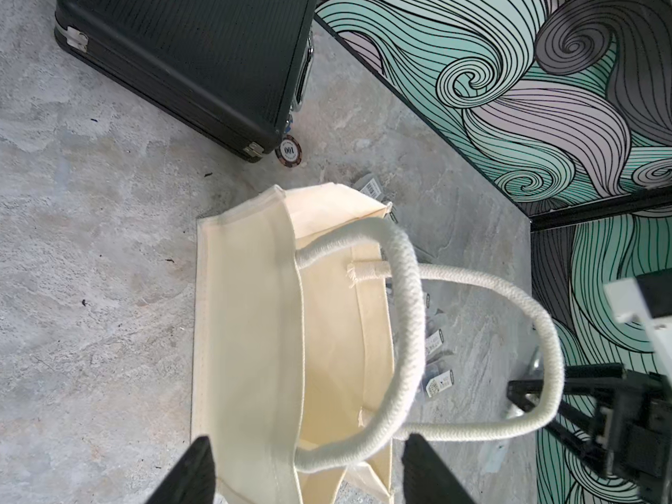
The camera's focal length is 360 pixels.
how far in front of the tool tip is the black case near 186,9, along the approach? 33.4 cm
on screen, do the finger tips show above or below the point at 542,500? above
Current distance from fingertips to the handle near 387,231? 9.7 cm
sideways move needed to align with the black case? left by 11.6 cm
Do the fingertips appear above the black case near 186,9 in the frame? no
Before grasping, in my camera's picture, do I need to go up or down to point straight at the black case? up
